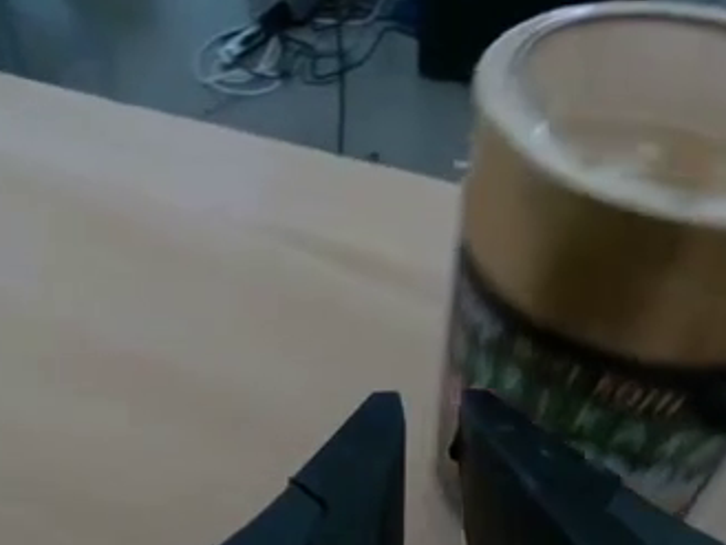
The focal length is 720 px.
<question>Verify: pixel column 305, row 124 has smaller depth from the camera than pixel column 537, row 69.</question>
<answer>No</answer>
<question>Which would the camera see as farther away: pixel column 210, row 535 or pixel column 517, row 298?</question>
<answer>pixel column 210, row 535</answer>
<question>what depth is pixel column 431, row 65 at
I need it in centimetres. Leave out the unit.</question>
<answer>211.4</answer>
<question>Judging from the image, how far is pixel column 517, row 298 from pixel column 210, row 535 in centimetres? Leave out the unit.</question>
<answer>10.8</answer>
